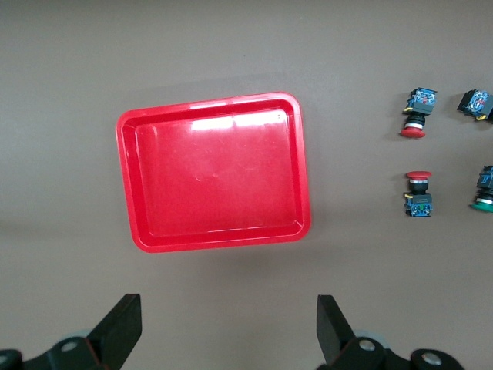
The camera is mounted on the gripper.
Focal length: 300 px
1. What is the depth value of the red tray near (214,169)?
Approx. 55.7cm.
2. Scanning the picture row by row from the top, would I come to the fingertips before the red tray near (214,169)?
No.
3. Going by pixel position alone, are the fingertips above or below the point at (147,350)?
Above.
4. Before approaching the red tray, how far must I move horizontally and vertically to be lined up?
5.4cm to the left; 6.3cm up.
